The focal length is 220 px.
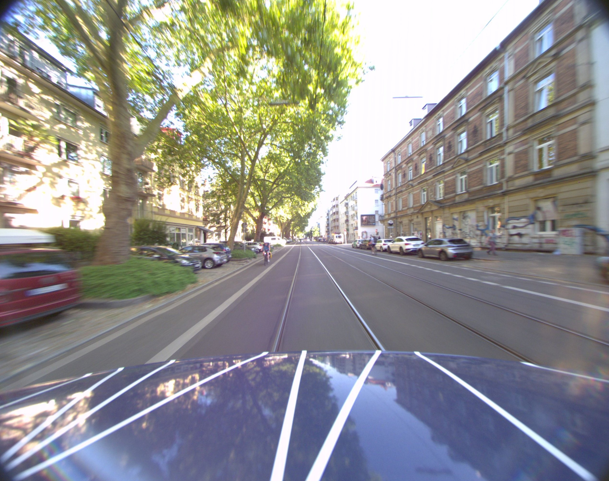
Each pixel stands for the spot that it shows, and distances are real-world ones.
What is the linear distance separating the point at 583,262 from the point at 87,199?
31.4m

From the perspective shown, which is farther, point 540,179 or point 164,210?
point 164,210

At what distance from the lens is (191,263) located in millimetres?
10525

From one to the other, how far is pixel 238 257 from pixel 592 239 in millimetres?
21520

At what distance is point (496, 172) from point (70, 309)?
24.6 metres

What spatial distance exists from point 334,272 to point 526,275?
7719mm

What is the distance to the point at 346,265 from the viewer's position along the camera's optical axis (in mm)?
13095

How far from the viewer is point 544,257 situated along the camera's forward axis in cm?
1234

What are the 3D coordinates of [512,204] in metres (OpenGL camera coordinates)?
(14.61, 2.52, -15.45)

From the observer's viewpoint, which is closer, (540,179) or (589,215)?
(589,215)

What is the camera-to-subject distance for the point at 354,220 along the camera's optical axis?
61.6 meters

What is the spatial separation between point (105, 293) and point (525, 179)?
22535 millimetres

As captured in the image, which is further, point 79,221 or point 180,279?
point 79,221

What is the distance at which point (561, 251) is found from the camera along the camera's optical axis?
481 inches

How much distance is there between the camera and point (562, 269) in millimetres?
9103

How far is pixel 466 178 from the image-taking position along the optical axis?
20796 mm

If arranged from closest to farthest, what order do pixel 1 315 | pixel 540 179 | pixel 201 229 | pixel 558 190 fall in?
pixel 1 315 < pixel 558 190 < pixel 540 179 < pixel 201 229

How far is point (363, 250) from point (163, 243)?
2207 centimetres

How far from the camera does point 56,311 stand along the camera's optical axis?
4.47 metres

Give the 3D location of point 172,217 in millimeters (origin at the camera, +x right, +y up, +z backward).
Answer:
(-17457, 3089, -28951)

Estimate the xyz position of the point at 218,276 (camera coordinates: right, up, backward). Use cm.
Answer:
(-440, -186, -1122)

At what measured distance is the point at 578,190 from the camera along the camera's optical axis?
11.8 metres

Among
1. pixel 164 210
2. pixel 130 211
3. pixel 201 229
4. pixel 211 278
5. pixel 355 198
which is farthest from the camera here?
pixel 355 198
